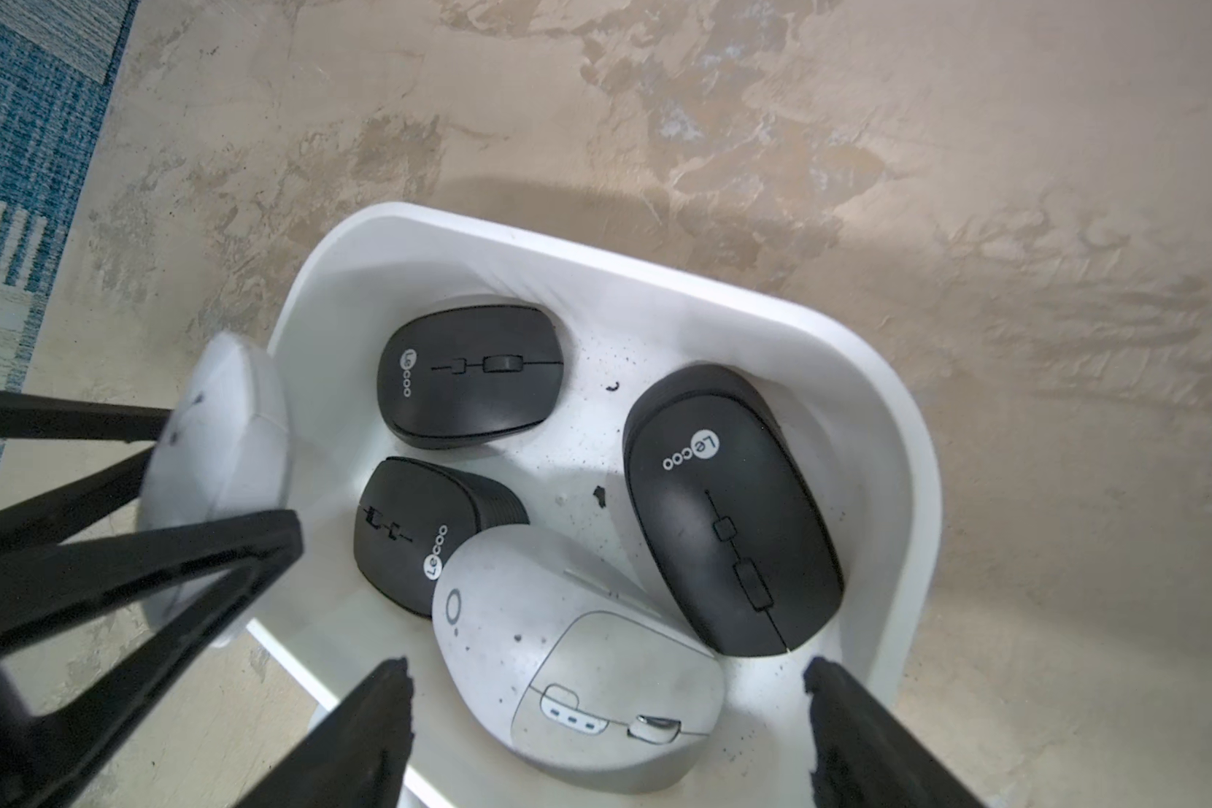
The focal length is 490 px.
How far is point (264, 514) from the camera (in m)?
0.142
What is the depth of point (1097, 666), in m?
0.148
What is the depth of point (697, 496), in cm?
17.2
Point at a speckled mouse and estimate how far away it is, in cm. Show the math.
Position in the image: (508, 610)
Edges: (442, 570), (692, 756)
Apparent size = sqrt((692 - 442)**2 + (756 - 570)**2) = 312 px
Physical size ~ 10.7 cm
Distance = focal length * physical size / apparent size = 490 * 10.7 / 312 = 16.8 cm
